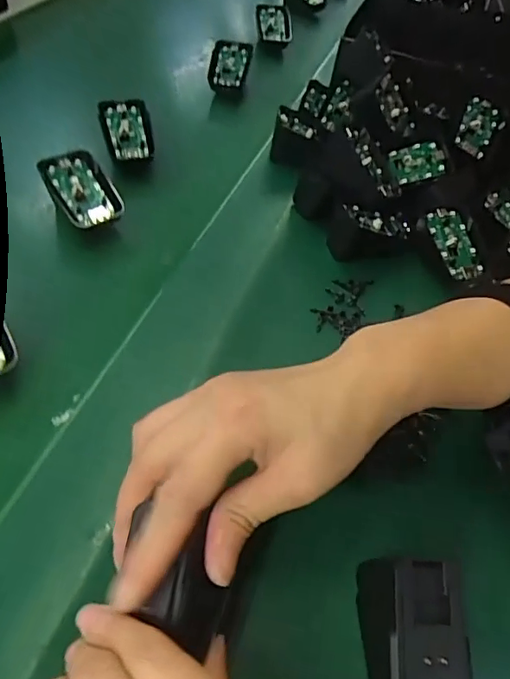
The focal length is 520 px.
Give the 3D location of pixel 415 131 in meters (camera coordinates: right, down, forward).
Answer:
(0.140, -0.181, 0.454)

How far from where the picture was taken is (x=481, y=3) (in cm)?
76.0

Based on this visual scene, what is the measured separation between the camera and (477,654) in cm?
23.4

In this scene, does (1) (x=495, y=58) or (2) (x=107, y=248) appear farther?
(1) (x=495, y=58)

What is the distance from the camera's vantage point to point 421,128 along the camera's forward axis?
456 millimetres

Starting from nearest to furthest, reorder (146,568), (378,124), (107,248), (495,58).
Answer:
(146,568), (107,248), (378,124), (495,58)

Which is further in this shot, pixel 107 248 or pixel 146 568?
pixel 107 248

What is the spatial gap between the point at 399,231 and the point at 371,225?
30 mm

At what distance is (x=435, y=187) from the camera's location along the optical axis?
0.431 metres

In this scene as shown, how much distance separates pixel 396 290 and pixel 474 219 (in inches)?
3.76

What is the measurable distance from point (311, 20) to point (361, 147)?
45.7 cm

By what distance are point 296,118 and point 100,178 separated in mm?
195

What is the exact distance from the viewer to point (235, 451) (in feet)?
0.681

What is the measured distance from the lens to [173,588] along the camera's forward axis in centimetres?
21.4

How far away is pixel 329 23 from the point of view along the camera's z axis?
77.0cm

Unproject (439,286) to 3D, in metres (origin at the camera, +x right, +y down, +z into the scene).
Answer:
(0.138, -0.040, 0.389)

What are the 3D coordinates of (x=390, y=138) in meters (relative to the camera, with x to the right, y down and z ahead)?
(0.117, -0.174, 0.450)

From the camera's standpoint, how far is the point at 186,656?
0.593ft

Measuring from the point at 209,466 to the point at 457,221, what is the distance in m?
0.310

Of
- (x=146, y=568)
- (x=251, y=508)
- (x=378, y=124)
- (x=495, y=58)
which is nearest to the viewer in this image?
(x=146, y=568)

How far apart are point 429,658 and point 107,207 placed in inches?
13.61

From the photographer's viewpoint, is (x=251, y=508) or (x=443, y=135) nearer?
(x=251, y=508)

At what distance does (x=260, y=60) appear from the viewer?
2.135 ft
